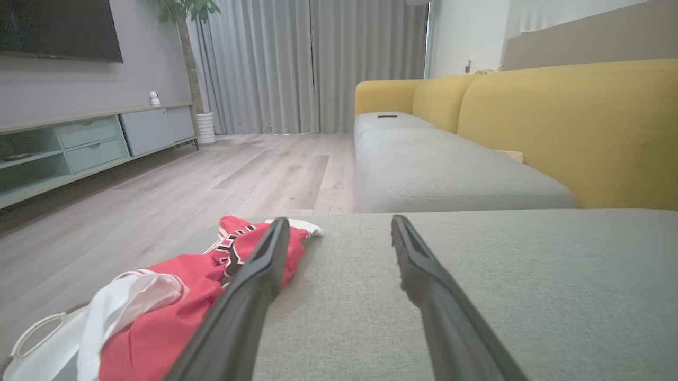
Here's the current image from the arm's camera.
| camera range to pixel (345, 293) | 0.30 metres |
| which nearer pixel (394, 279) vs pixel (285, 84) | pixel (394, 279) |
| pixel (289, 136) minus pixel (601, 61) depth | 2.70 metres |
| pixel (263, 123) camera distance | 3.87 metres |
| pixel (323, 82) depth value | 3.62 metres |
